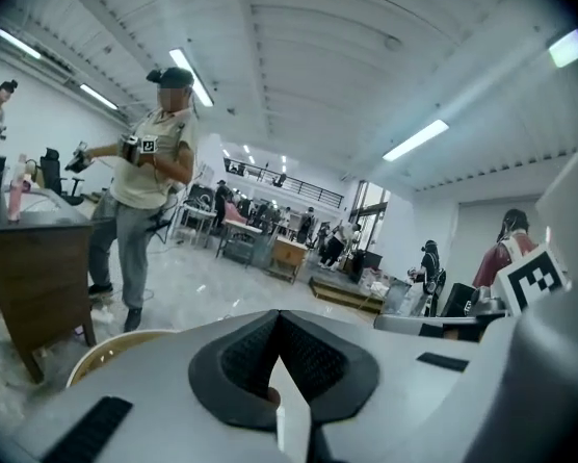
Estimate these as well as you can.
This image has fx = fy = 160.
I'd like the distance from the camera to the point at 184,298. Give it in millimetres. Its depth is about 1315 mm.
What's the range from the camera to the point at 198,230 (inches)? That's 116.9 in.
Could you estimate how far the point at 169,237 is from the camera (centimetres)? 274.8 cm, roughly.
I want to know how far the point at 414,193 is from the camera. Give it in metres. About 3.326 m.
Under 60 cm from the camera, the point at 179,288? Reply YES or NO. NO
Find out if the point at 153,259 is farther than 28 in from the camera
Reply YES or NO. YES
